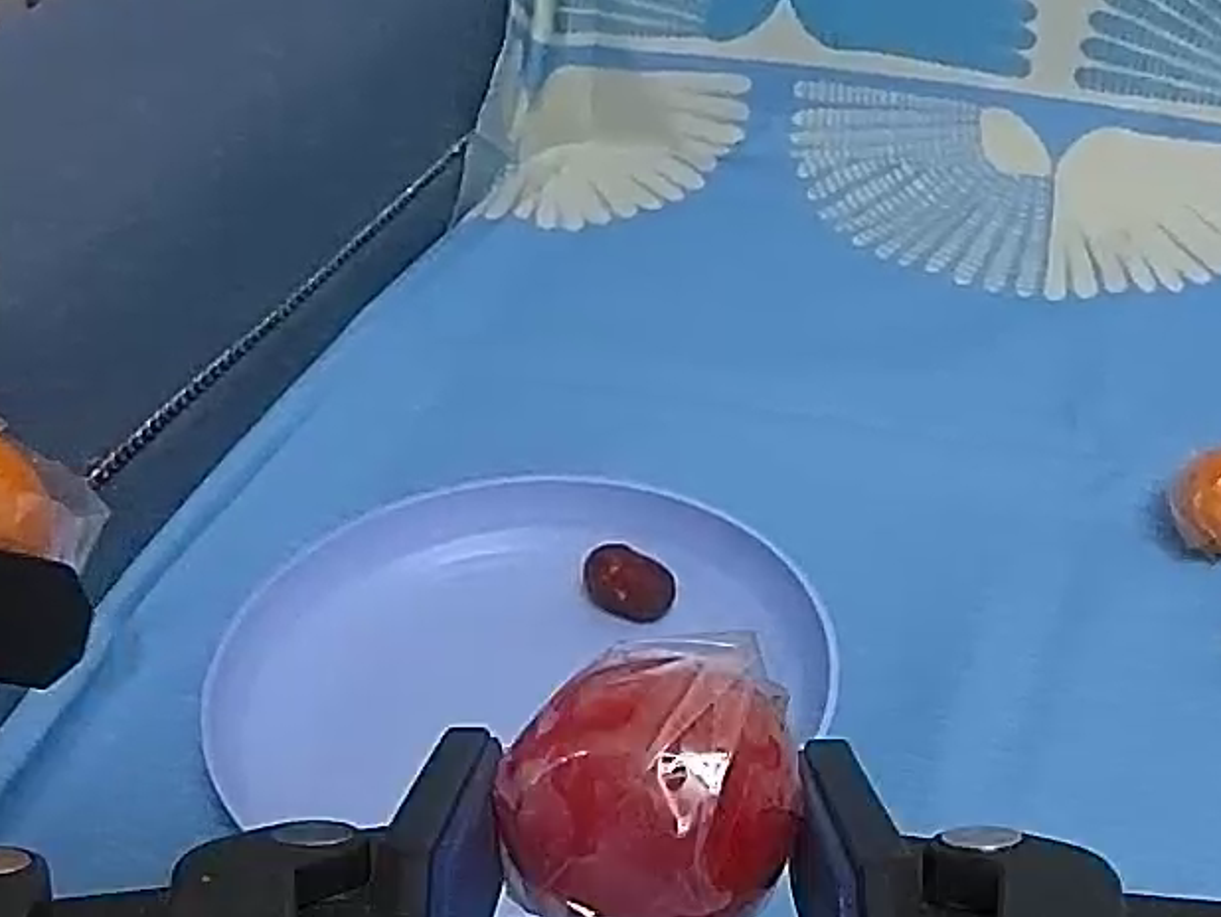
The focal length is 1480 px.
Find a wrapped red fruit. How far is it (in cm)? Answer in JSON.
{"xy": [649, 815], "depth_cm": 12.7}
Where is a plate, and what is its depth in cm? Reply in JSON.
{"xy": [348, 663], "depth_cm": 49.3}
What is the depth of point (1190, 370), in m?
0.61
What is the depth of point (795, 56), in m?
0.80
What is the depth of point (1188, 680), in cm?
46.2
